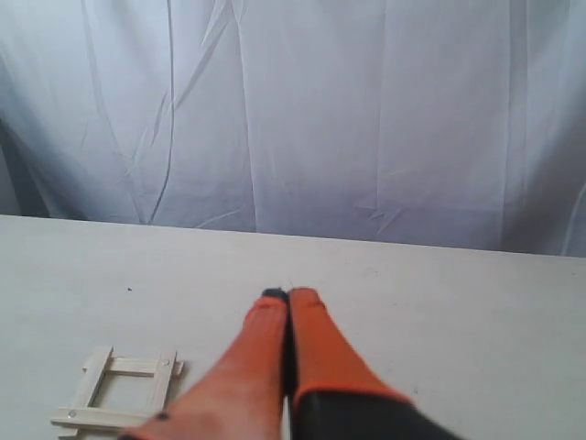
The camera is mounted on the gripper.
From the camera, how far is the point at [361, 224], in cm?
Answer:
87.7 cm
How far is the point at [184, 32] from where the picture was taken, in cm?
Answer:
77.3 cm
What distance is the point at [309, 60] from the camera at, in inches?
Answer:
29.5 in
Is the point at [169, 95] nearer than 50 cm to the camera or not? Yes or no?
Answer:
No
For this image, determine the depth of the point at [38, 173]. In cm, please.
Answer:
100.9 cm
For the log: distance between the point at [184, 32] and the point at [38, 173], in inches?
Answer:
19.6 in
